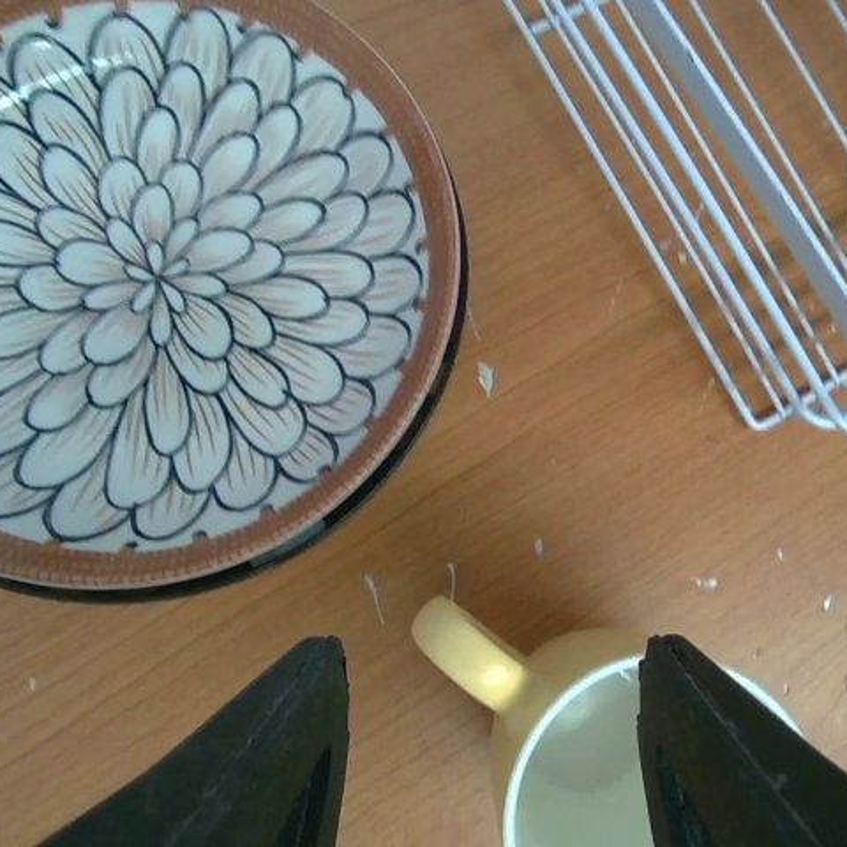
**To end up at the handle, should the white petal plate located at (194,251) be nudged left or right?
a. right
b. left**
a

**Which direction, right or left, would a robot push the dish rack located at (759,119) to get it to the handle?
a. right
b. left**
b

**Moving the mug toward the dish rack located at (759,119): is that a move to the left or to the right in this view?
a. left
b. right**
b

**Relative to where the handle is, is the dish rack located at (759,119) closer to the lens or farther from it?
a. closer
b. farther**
b

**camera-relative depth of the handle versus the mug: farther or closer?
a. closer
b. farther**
a

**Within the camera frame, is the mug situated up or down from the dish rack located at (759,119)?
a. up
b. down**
b

